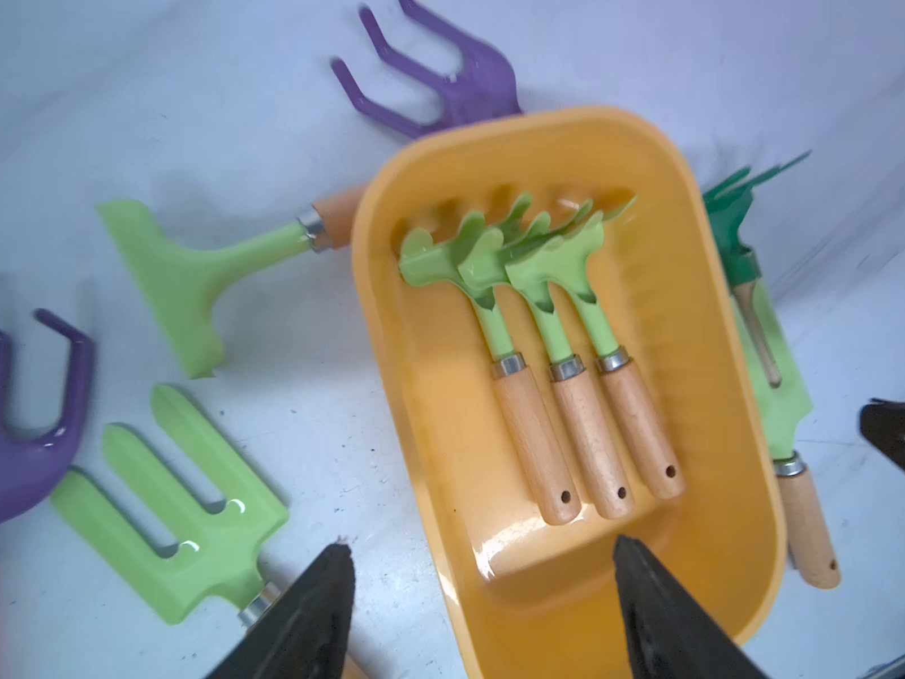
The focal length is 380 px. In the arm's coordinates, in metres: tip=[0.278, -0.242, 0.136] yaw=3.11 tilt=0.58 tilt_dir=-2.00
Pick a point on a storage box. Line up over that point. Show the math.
Storage box: pixel (441, 411)
Spot straight below the gripper: (434, 483)
Gap right in the picture ≈ 0.012 m
Gap up in the picture ≈ 0.020 m
Picture right, in the arm's axes = (cos(yaw), sin(yaw)) = (cos(3.11), sin(3.11)) = (-1.000, 0.032)
Picture up, in the arm's axes = (-sin(yaw), cos(yaw)) = (-0.032, -1.000)
Move = gap right × picture right + gap up × picture up = 0.012 × (-1.000, 0.032) + 0.020 × (-0.032, -1.000) = (-0.013, -0.020) m
Target = tip + move = (0.278, -0.242) + (-0.013, -0.020) = (0.265, -0.262) m
Length of the move = √((-0.013)² + (-0.020)²) = 0.024 m
Lined up to begin with (within 0.02 m)? 0.024 ≥ 0.02, so no
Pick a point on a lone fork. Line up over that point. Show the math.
Lone fork: pixel (178, 499)
Spot straight below the gripper: (434, 483)
Gap right in the picture ≈ -0.116 m
Gap up in the picture ≈ -0.016 m
Picture right, in the arm's axes = (cos(yaw), sin(yaw)) = (cos(3.11), sin(3.11)) = (-1.000, 0.032)
Picture up, in the arm's axes = (-sin(yaw), cos(yaw)) = (-0.032, -1.000)
Move = gap right × picture right + gap up × picture up = -0.116 × (-1.000, 0.032) + (-0.016) × (-0.032, -1.000) = (0.117, 0.012) m
Target = tip + move = (0.278, -0.242) + (0.117, 0.012) = (0.395, -0.230) m
Length of the move = √(0.117² + 0.012²) = 0.118 m
Lined up to begin with (within 0.02 m)? 0.118 ≥ 0.02, so no
